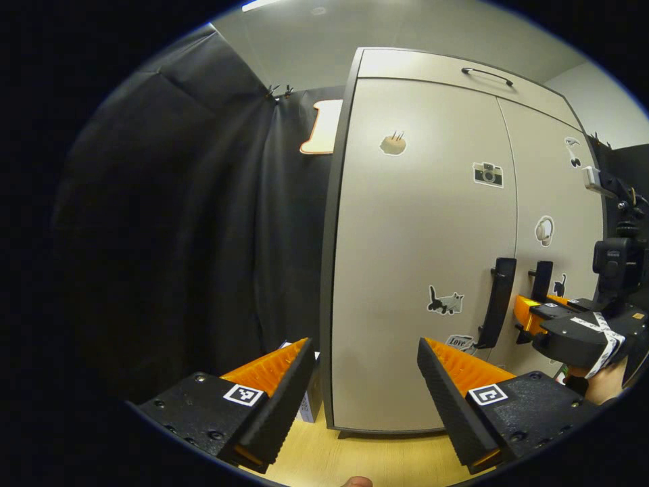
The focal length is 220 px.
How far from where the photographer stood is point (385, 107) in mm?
248

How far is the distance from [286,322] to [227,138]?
2.471 feet

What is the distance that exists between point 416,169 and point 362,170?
70 millimetres

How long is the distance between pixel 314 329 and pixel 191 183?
672mm

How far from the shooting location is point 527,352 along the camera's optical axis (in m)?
0.188

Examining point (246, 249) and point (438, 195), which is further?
point (246, 249)

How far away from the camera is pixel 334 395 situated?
287 mm

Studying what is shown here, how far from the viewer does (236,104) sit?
53.5cm

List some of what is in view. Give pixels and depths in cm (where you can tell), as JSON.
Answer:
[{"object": "thin handle", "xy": [487, 75]}, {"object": "beige double-door shoe cabinet", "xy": [421, 223], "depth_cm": 24.2}, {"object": "small box", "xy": [307, 405]}]

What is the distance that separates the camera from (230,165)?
2.010ft

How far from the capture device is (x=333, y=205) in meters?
0.263

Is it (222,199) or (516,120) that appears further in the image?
(222,199)

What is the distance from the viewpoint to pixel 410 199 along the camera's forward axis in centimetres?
24.4

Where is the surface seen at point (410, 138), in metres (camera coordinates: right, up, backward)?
(0.108, 0.162, -0.241)

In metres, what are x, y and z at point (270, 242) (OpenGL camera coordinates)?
(-0.197, 0.003, -0.771)

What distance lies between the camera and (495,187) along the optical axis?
0.211m

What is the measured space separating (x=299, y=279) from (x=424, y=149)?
623 millimetres

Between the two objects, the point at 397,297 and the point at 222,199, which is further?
the point at 222,199
